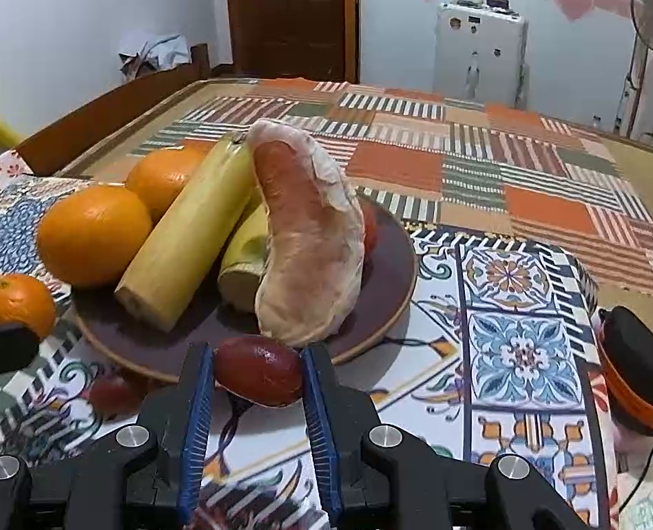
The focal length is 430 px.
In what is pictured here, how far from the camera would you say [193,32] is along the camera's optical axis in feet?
7.39

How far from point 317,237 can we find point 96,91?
1846 millimetres

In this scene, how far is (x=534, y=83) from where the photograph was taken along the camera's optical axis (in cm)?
175.9

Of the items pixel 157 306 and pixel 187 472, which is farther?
pixel 157 306

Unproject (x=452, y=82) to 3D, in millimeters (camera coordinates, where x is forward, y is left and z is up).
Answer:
(1580, -537, 727)

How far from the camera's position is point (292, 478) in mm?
156

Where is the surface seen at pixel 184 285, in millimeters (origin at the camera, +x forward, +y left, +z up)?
(191, 66, -10)

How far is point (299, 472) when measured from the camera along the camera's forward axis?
0.16m

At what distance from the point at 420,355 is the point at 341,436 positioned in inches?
5.40

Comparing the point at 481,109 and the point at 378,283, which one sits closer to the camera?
the point at 378,283

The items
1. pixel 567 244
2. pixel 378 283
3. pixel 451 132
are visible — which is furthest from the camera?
pixel 451 132

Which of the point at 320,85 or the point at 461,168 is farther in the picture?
the point at 320,85

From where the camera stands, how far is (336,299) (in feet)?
0.62

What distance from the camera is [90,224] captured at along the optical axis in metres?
0.18

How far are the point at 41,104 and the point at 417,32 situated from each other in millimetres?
1685

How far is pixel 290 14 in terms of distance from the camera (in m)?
2.36

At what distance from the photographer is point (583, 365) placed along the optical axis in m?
0.20

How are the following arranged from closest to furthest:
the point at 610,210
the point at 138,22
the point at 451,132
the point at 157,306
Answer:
the point at 157,306 → the point at 610,210 → the point at 451,132 → the point at 138,22

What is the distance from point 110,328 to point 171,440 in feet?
0.44

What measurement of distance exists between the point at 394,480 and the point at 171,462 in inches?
1.63

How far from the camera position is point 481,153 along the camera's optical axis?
34.19 inches

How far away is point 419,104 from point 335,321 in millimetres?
1061

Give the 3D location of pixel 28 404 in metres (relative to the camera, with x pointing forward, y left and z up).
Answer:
(0.165, 0.144, -0.072)
